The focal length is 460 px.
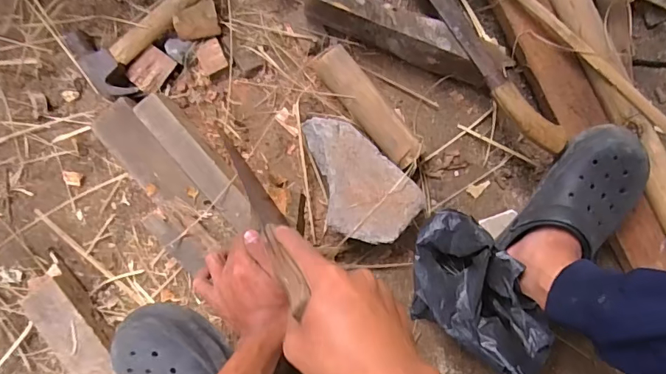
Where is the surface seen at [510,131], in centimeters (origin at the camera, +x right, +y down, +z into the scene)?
(26.3, -8.2, 65.7)

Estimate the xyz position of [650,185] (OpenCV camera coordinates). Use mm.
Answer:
(433, -2, 590)

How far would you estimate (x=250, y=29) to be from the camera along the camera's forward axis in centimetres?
66.4

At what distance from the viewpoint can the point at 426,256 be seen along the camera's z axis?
592 millimetres

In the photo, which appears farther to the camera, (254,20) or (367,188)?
(254,20)

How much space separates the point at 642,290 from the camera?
422mm

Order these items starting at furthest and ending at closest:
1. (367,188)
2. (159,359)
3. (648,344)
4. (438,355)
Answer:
(438,355)
(367,188)
(159,359)
(648,344)

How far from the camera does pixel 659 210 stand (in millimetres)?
590

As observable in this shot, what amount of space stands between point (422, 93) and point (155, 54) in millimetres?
377

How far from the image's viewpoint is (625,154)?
0.53 metres

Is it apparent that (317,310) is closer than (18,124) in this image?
Yes

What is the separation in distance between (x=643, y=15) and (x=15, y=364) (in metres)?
1.04

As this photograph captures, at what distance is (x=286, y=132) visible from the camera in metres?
0.66

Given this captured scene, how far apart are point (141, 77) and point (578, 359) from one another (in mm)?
745

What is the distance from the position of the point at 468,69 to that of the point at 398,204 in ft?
0.67

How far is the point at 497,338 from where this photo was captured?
55.8 centimetres

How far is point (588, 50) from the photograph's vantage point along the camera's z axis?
0.57m

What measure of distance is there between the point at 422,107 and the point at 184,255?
1.240 feet

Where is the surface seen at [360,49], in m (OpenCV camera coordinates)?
(0.041, -0.194, 0.653)

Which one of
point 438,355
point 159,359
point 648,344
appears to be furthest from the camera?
point 438,355

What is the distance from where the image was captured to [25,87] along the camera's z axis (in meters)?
0.66

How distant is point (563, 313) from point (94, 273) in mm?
614

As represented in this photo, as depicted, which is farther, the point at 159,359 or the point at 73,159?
the point at 73,159
